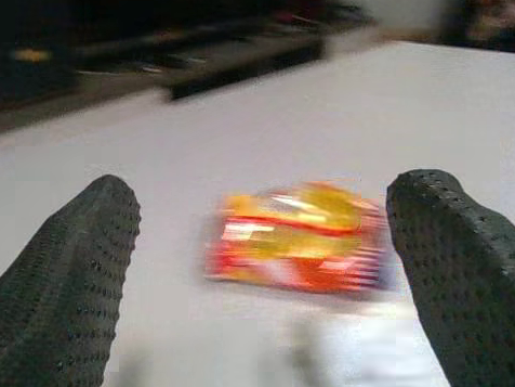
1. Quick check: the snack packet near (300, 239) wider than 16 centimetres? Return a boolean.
False
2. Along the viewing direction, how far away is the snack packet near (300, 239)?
Roughly 24.7 centimetres.
